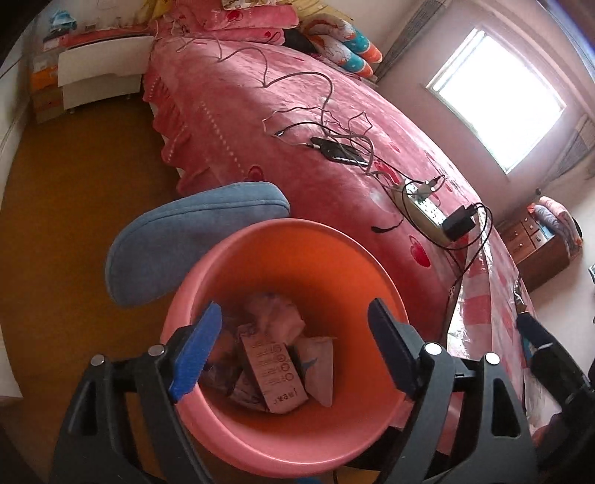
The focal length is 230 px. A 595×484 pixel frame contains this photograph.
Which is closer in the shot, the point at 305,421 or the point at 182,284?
the point at 182,284

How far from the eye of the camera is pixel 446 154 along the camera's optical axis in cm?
211.6

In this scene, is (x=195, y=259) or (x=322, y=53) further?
(x=322, y=53)

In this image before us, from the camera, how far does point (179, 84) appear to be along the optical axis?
0.50m

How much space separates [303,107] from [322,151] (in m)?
0.20

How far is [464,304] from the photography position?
8.79 inches

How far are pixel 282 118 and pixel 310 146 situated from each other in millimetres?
94

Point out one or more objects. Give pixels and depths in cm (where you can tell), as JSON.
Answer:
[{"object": "dark phone", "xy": [338, 152], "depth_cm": 41.3}, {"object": "bin", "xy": [282, 428]}, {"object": "trash", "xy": [275, 369], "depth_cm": 26.1}, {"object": "white nightstand", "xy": [100, 74]}, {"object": "bed", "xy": [260, 123], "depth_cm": 38.2}, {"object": "power strip", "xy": [428, 212], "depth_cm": 40.5}]

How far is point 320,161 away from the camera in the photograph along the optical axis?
362mm

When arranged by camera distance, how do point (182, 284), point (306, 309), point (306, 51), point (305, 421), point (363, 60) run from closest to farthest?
point (182, 284) → point (305, 421) → point (306, 309) → point (306, 51) → point (363, 60)

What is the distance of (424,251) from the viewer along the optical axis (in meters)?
0.34

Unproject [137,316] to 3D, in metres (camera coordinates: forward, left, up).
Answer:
(0.509, 0.440, -0.205)

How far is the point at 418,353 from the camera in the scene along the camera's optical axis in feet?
0.23

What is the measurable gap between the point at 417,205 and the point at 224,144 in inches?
15.71

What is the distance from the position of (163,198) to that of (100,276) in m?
0.36

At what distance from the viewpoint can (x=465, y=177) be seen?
204.9 cm

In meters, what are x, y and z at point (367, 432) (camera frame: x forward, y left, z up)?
(0.134, -0.061, -0.157)

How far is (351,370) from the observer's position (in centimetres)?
23.8
